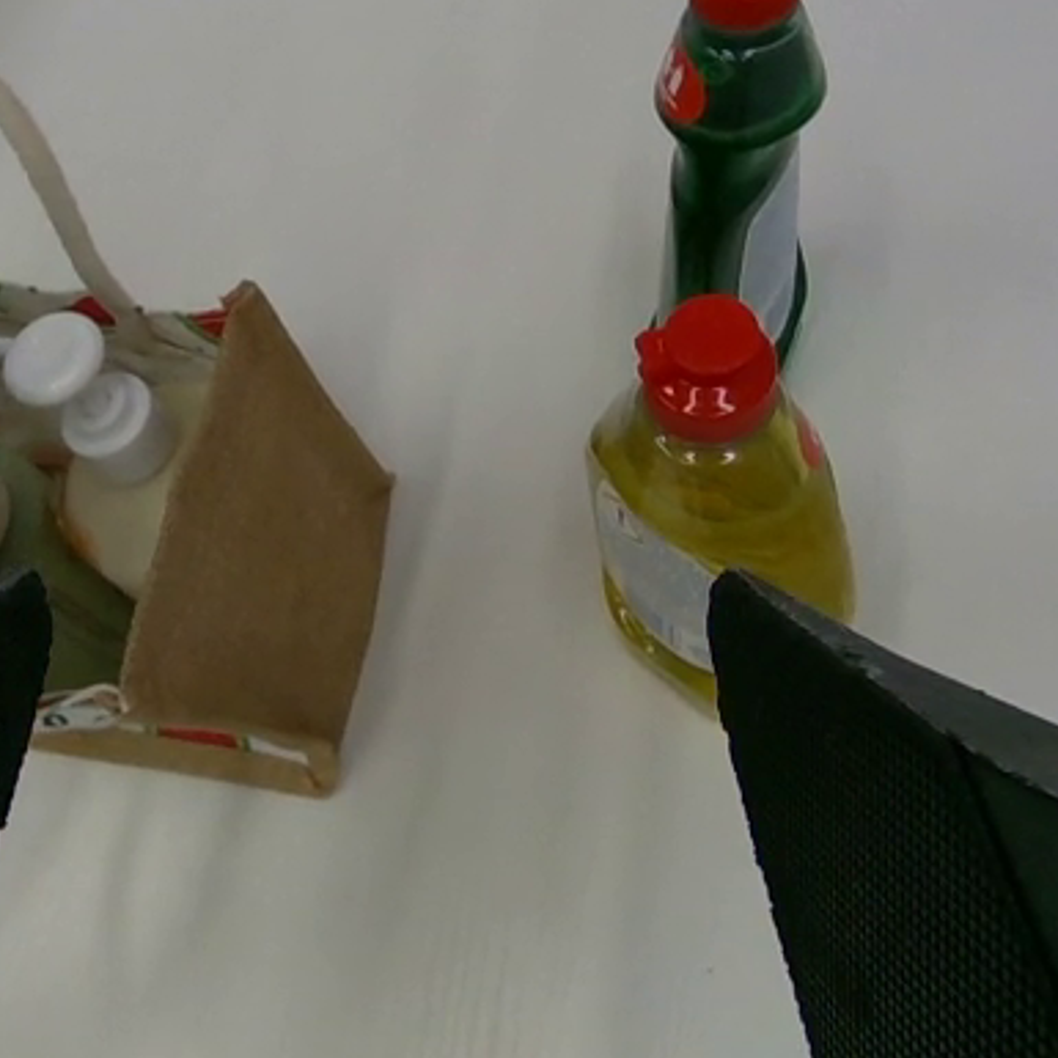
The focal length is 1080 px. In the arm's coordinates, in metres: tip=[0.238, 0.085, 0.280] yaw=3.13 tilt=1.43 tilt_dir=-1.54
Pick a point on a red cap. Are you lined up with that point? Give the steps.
Red cap: pixel (710, 369)
Where the gripper would land if it went straight down: (575, 890)
Gap right in the image ≈ 0.055 m
Gap up in the image ≈ 0.071 m
Image right, in the arm's axes = (cos(yaw), sin(yaw)) = (cos(3.13), sin(3.13)) = (-1.000, 0.012)
Image up, in the arm's axes = (-sin(yaw), cos(yaw)) = (-0.012, -1.000)
Move = gap right · image right + gap up · image up = 0.055 · (-1.000, 0.012) + 0.071 · (-0.012, -1.000) = (-0.056, -0.070) m
New position = tip + move = (0.238, 0.085) + (-0.056, -0.070) = (0.182, 0.015) m
Distance to move = √((-0.056)² + (-0.070)²) = 0.090 m
Lined up (within 0.02 m)? 0.090 ≥ 0.02, so no
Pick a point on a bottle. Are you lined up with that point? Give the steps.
Bottle: pixel (740, 81)
Where the gripper would land if it went straight down: (575, 890)
Gap right in the image ≈ 0.081 m
Gap up in the image ≈ 0.189 m
Image right, in the arm's axes = (cos(yaw), sin(yaw)) = (cos(3.13), sin(3.13)) = (-1.000, 0.012)
Image up, in the arm's axes = (-sin(yaw), cos(yaw)) = (-0.012, -1.000)
Move = gap right · image right + gap up · image up = 0.081 · (-1.000, 0.012) + 0.189 · (-0.012, -1.000) = (-0.083, -0.188) m
New position = tip + move = (0.238, 0.085) + (-0.083, -0.188) = (0.155, -0.103) m
Distance to move = √((-0.083)² + (-0.188)²) = 0.206 m
Lined up (within 0.02 m)? 0.206 ≥ 0.02, so no
